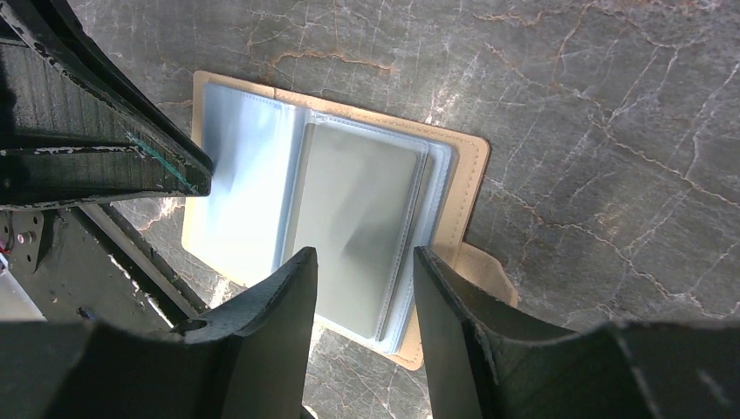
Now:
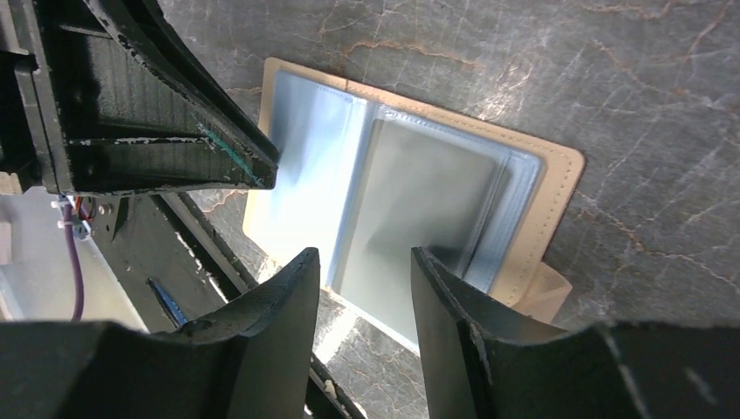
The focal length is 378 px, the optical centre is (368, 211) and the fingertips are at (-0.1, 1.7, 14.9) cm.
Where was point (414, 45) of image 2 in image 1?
[335, 54]
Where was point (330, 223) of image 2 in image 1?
[269, 228]
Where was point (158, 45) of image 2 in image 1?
[79, 55]
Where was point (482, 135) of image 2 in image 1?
[402, 131]
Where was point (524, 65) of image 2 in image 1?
[432, 67]
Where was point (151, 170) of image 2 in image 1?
[76, 181]
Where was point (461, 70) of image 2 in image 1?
[379, 74]
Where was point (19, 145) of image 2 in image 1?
out of view
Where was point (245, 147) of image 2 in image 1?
[177, 155]
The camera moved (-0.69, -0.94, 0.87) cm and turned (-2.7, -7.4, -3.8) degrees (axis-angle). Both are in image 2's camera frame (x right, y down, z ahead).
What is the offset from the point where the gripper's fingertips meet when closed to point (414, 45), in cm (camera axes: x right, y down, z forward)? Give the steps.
In image 1: (335, 54)
Lens distortion: small
Without the rotation = (335, 54) rotated by (2.7, 7.4, 3.8) degrees = (395, 33)
Disparity in x = 395 - 414 = -19 px
Pixels from centre = 395 - 368 = 27 px
Depth = (focal length * move right - pixels from centre * move ahead) / disparity = (378 * (-0.69) - 27 * 0.87) / (-19) = (-260.82 - 23.49) / (-19) = -284.31 / (-19) = 15.0 cm
Right of the camera = (x - centre x) * depth / focal length = (414 - 368) * 15.0 / 378 = 1.8 cm
Down from the camera = (y - centre y) * depth / focal length = (45 - 211) * 15.0 / 378 = -6.6 cm
From the fingertips = (right, down, depth) - fingertips = (1.8, -6.6, 15.0) - (-0.1, 1.7, 14.9) = (1.9, -8.3, 0.1) cm
Is that point where the fingertips would close? no
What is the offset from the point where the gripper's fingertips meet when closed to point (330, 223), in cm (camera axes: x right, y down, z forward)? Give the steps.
In image 1: (269, 228)
Lens distortion: small
Without the rotation = (269, 228) rotated by (2.7, 7.4, 3.8) degrees = (319, 205)
Disparity in y = 205 - 223 = -18 px
Pixels from centre = 205 - 211 = -6 px
Depth = (focal length * move down - pixels from centre * move ahead) / disparity = (378 * (-0.94) - (-6) * 0.87) / (-18) = (-355.32 - (-5.22)) / (-18) = -350.1 / (-18) = 19.5 cm
Right of the camera = (x - centre x) * depth / focal length = (330 - 368) * 19.5 / 378 = -2.0 cm
Down from the camera = (y - centre y) * depth / focal length = (223 - 211) * 19.5 / 378 = 0.6 cm
From the fingertips = (right, down, depth) - fingertips = (-2.0, 0.6, 19.5) - (-0.1, 1.7, 14.9) = (-1.9, -1.1, 4.6) cm
Is that point where the fingertips would close? no
